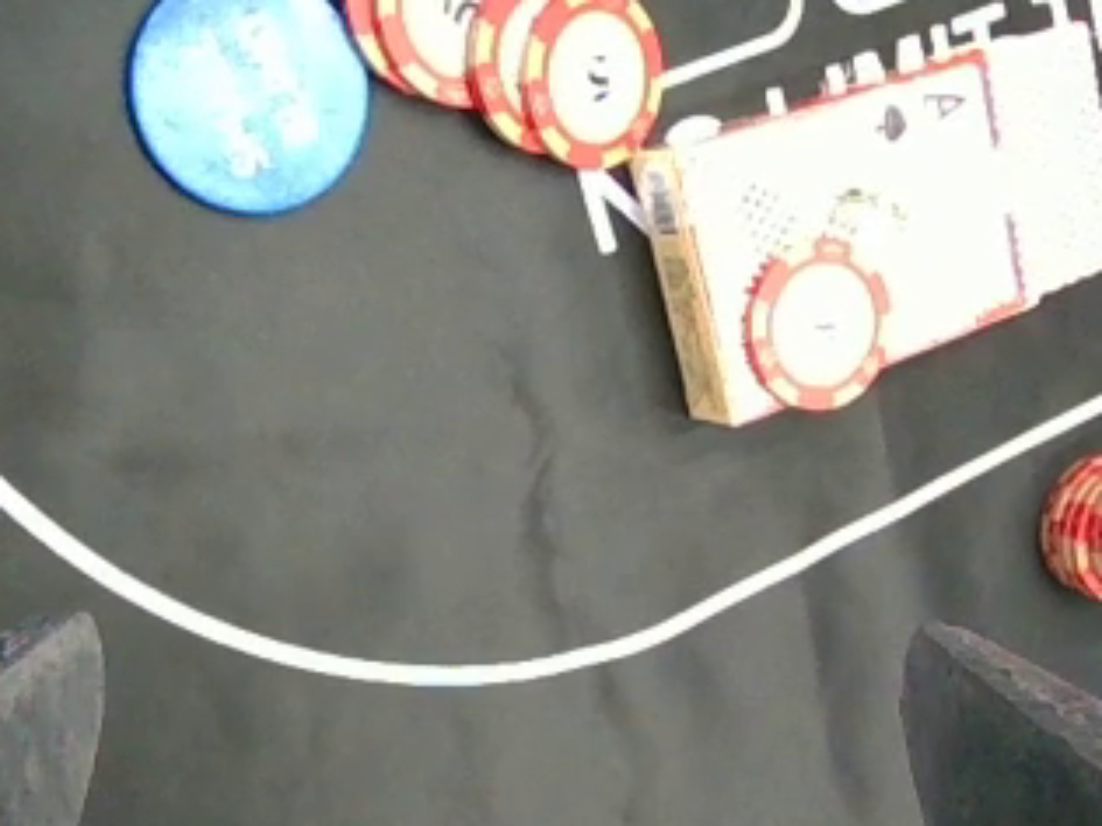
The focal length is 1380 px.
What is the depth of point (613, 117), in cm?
30.8
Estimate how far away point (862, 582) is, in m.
0.368
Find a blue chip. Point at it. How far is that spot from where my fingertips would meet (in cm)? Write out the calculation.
Where the fingertips would meet: at (499, 654), depth ≈ 14.9 cm
Blue chip: at (250, 89), depth ≈ 27.7 cm
Ahead = object depth - fingertip depth = 27.7 - 14.9 = 12.8 cm
Right of the fingertips ≈ -5.2 cm
Down from the fingertips ≈ -9.9 cm
Straight-line distance = sqrt(ahead^2 + right^2 + down^2) = sqrt(12.8^2 + (-5.2)^2 + (-9.9)^2) = 17.0 cm
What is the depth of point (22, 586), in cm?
28.0
